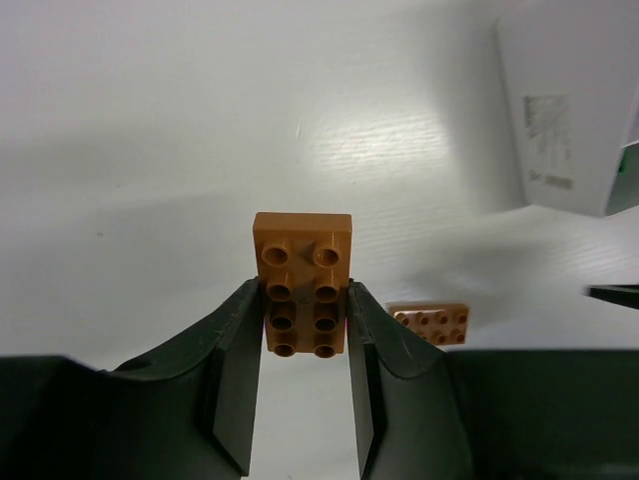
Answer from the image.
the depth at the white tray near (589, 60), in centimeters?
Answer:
Approx. 21.5cm.
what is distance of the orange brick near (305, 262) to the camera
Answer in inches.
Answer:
Approx. 5.2in.
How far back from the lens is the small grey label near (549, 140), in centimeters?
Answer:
Approx. 26.2cm.
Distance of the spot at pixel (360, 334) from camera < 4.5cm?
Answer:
No.
